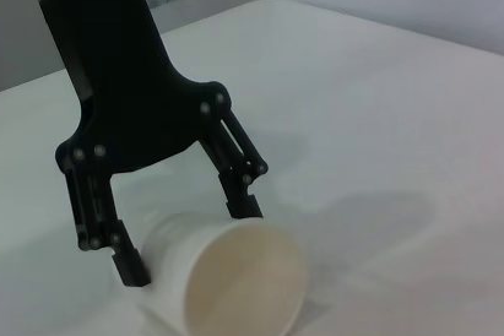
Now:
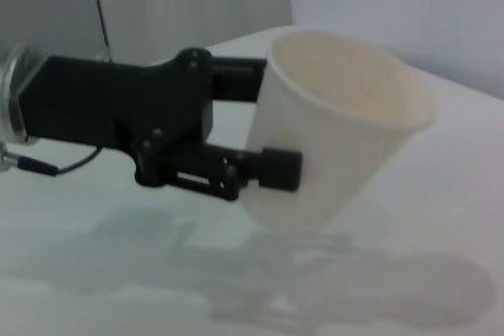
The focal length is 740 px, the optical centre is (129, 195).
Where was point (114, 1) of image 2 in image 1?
out of view
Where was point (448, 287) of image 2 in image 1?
[441, 225]
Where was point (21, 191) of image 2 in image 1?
[19, 171]
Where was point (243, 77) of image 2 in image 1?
moved
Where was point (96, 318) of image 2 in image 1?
[102, 280]
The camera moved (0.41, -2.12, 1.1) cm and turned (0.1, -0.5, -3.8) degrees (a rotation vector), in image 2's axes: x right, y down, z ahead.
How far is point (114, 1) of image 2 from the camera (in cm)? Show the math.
Match in image 1: out of view, so can't triangulate
Estimated depth ≈ 206.2 cm
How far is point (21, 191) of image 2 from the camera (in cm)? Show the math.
Match in image 1: (19, 171)
Lens distortion: small
With the camera's turn undone = (19, 171) rotated by (-0.1, 0.5, 3.8) degrees = (27, 165)
Parallax in y = 165 − 191 = -26 px
Pixels from centre = 165 − 195 = -30 px
Depth = (focal length × move down − pixels from centre × move ahead) ÷ parallax = (740 × (-2.12) − (-30) × 1.1) ÷ (-26) = (-1568.8 − (-33)) ÷ (-26) = -1535.8 ÷ (-26) = 59.1 cm
